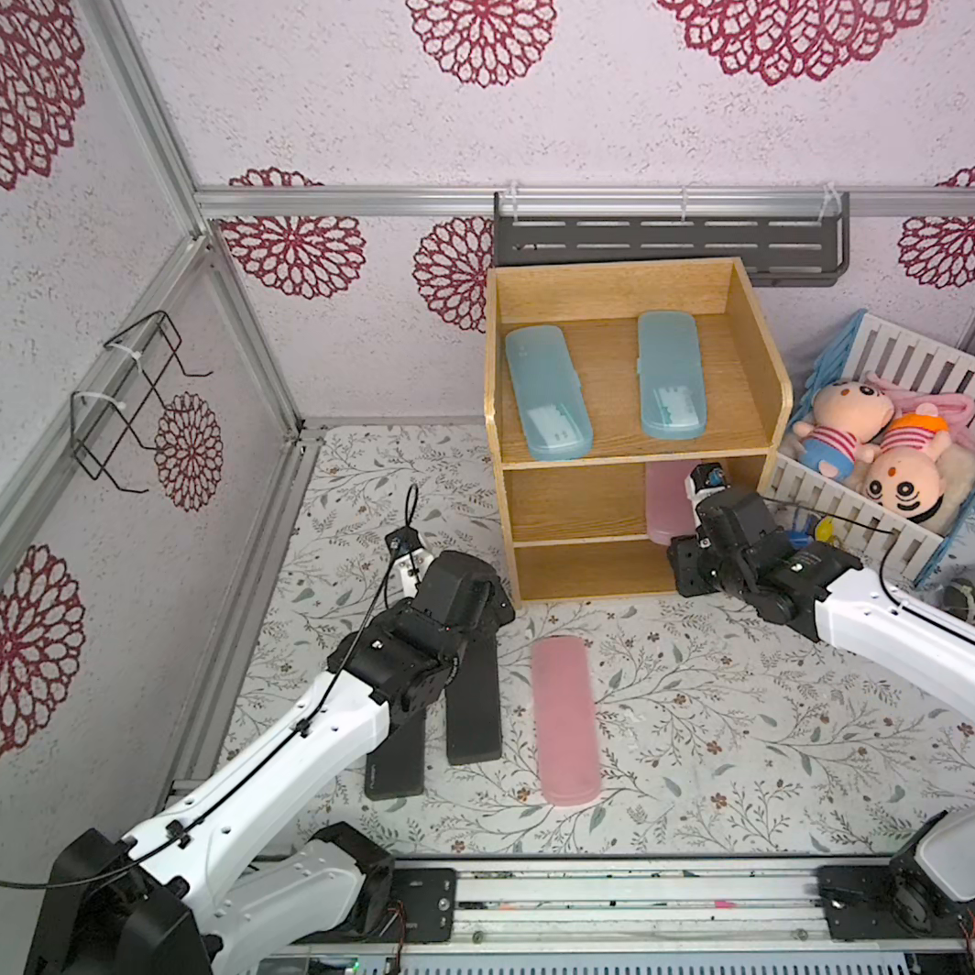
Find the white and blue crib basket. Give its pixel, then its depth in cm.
(897, 437), 103.6 cm
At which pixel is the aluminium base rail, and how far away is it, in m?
(601, 917), 0.752 m
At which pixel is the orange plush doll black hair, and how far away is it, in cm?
(914, 471), 98.5 cm
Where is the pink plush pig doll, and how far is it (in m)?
(848, 415), 1.050 m
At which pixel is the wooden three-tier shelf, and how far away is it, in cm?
(597, 377), 84.0 cm
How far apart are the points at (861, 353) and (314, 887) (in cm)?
106.2
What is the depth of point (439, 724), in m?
0.884
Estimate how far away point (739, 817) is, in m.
0.818
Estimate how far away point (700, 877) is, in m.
0.785
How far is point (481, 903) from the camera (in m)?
0.766
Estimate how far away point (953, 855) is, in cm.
61.0
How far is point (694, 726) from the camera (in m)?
0.887
